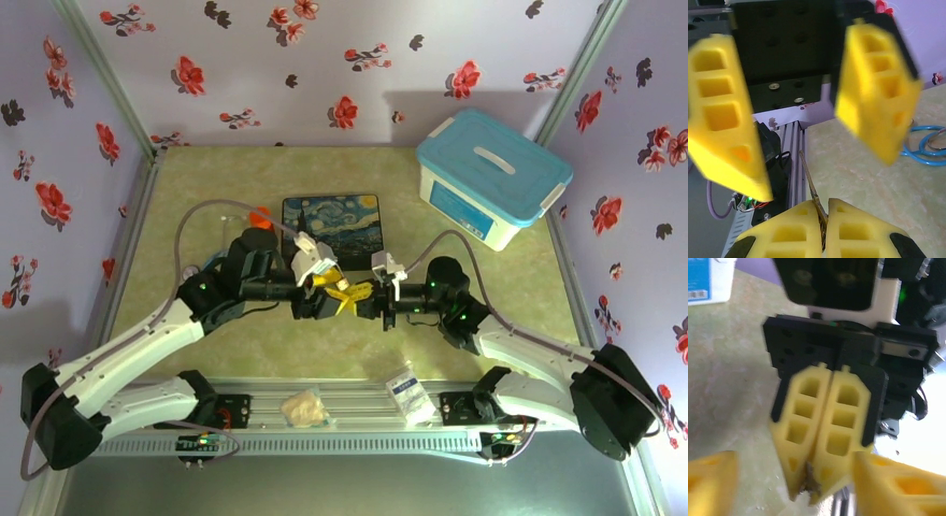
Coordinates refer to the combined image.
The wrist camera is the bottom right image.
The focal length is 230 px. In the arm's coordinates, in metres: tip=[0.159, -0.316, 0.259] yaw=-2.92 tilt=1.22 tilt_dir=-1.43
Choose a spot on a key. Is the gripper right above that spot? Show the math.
Key: pixel (810, 481)
Where the gripper would land: (787, 459)
Gap right in the image ≈ 0.011 m
Gap up in the image ≈ -0.009 m
Image right, in the arm's axes = (cos(yaw), sin(yaw)) = (cos(-2.92), sin(-2.92)) = (-0.976, -0.220)
Image up, in the arm's axes = (-sin(yaw), cos(yaw)) = (0.220, -0.976)
Move = gap right × image right + gap up × image up = 0.011 × (-0.976, -0.220) + (-0.009) × (0.220, -0.976) = (-0.013, 0.006) m
Goal = tip + move = (0.159, -0.316) + (-0.013, 0.006) = (0.146, -0.310) m
Distance to move = √((-0.013)² + 0.006²) = 0.014 m
Lined up (within 0.02 m)? 0.014 < 0.02, so yes
